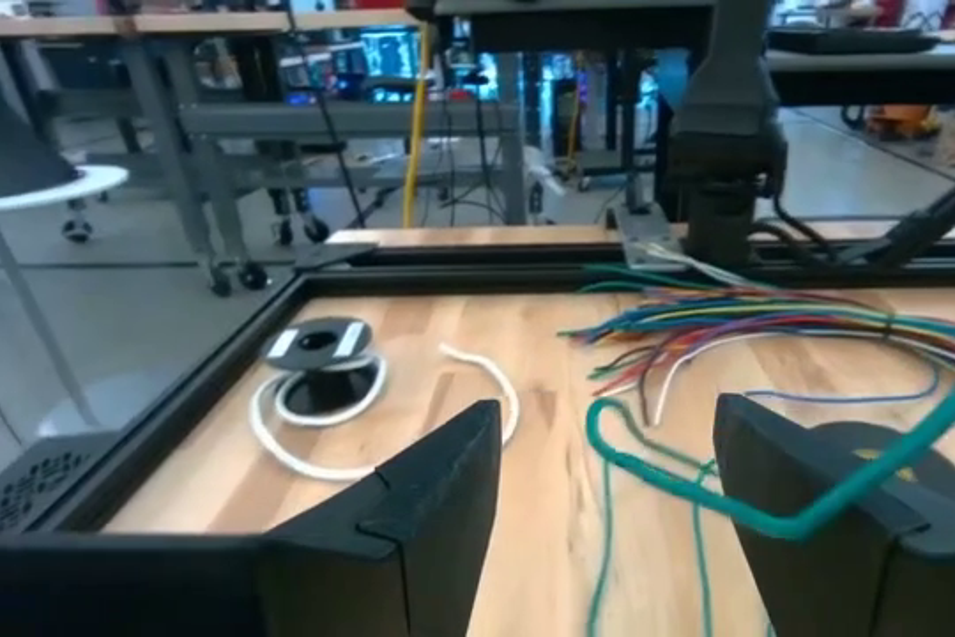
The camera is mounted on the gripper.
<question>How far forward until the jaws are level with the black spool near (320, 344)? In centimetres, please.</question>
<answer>24.9</answer>
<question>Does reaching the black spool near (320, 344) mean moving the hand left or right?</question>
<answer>left</answer>
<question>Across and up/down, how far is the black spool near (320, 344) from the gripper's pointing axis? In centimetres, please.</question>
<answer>left 17.0 / down 8.4</answer>
